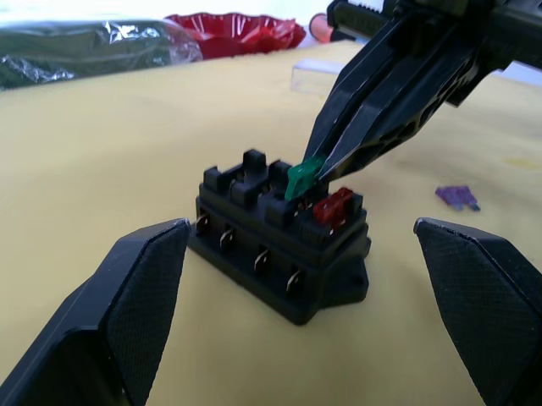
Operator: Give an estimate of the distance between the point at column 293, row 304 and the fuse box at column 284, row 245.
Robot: 21 millimeters
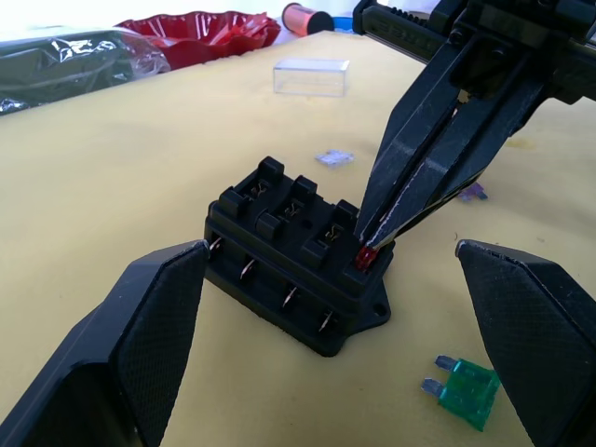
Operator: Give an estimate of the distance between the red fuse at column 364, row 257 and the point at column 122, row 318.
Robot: 79 millimeters
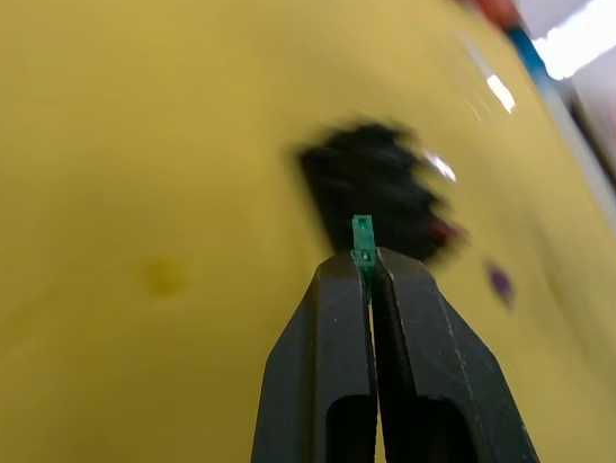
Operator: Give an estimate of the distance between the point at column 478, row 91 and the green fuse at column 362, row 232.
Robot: 374 millimeters
